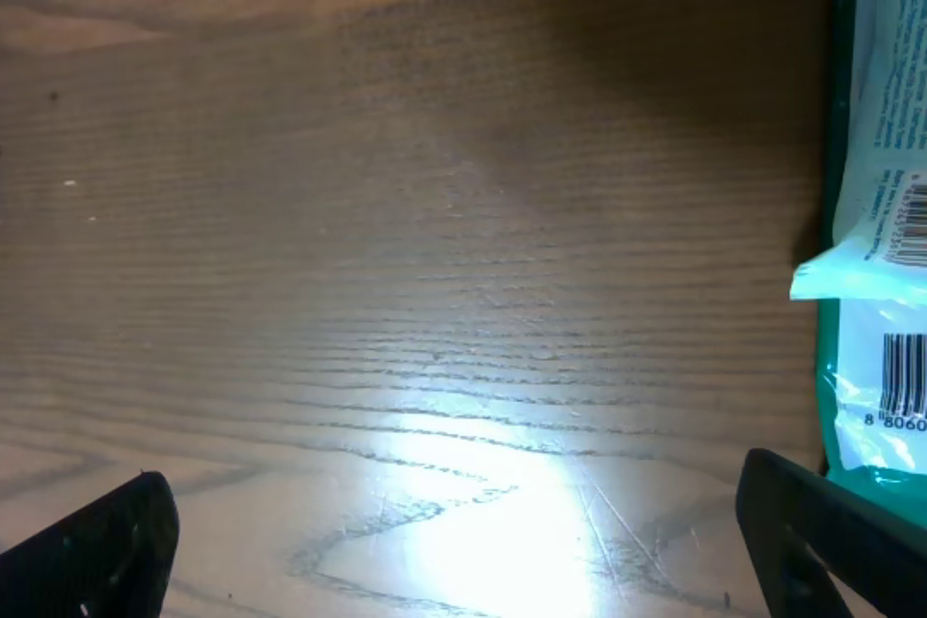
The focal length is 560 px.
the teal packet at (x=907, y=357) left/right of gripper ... right
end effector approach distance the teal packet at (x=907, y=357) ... 7.7 centimeters
